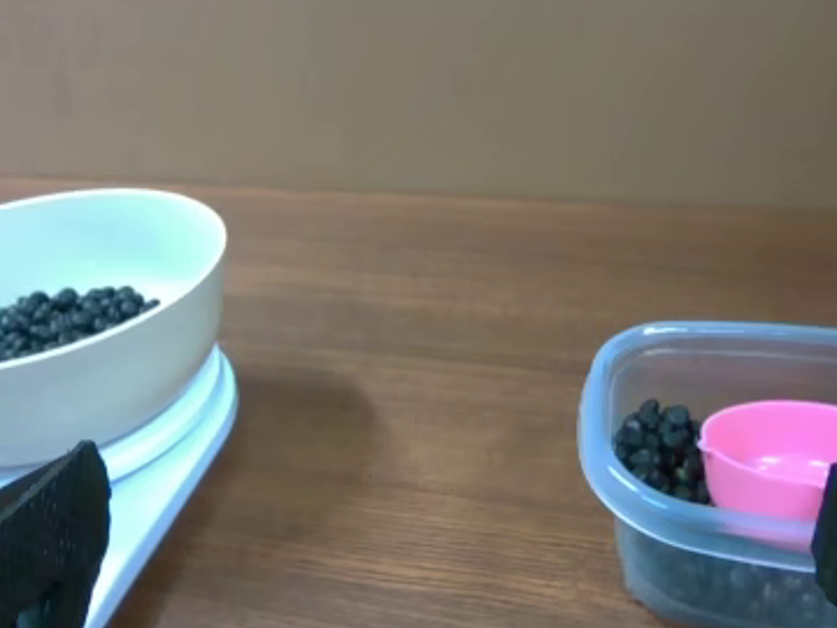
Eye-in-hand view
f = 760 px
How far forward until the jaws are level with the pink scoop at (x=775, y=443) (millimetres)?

About 170 millimetres along the axis.

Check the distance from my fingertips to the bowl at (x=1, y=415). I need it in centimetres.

Looks like 25.3 centimetres.

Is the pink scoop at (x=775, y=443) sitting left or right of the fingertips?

Hmm, right.

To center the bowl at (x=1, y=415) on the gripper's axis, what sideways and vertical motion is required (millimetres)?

The in-plane displacement from the gripper axis to the bowl at (x=1, y=415) amounts to 175 millimetres to the left and 109 millimetres down.

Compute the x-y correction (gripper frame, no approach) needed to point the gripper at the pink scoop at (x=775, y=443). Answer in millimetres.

Go 121 millimetres to the right and 140 millimetres down.

